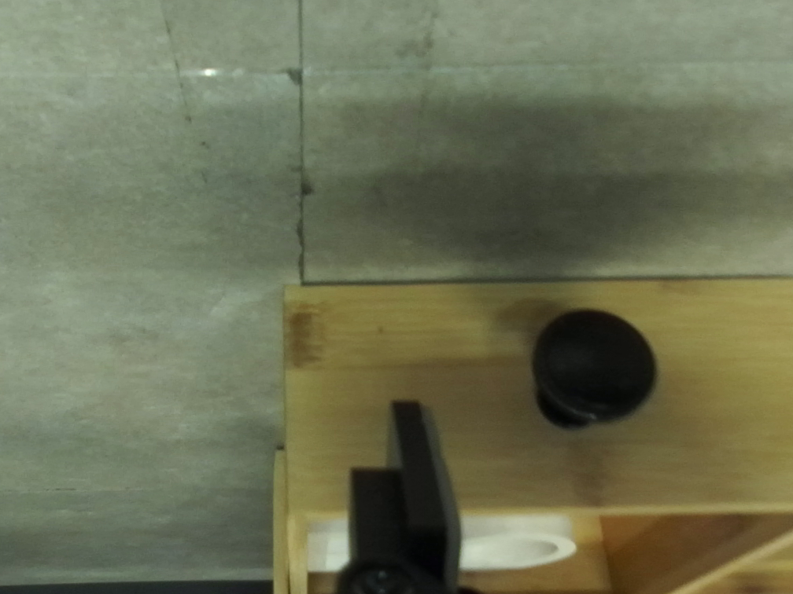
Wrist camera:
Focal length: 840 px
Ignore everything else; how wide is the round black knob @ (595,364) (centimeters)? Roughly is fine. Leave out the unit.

3

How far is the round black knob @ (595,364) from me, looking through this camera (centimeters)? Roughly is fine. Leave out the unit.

21

